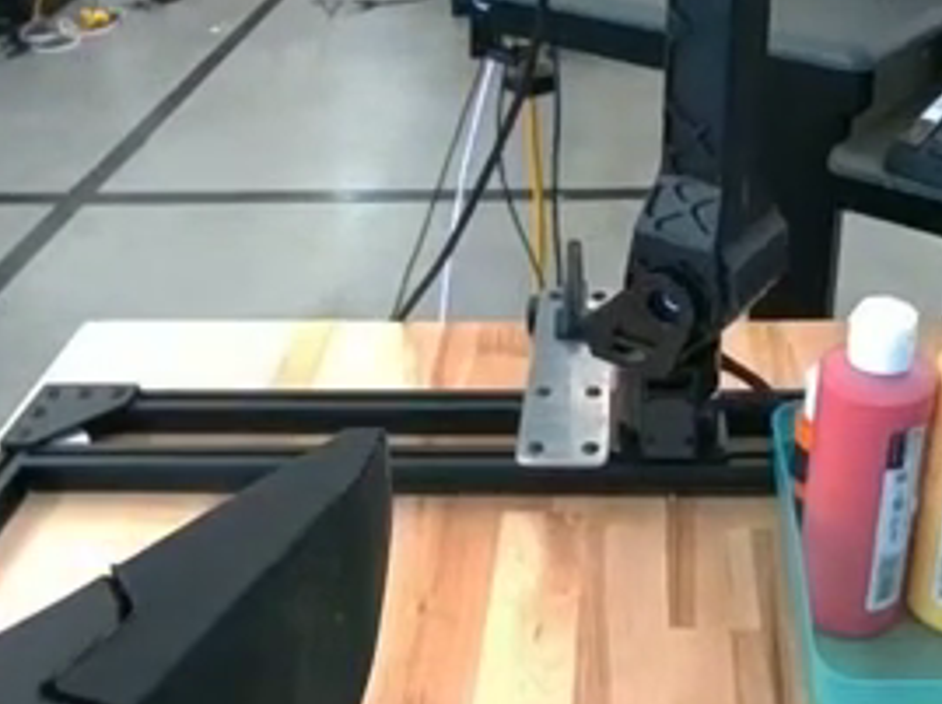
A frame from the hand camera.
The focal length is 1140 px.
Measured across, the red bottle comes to 4.5 cm.
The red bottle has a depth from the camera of 48.4 cm.
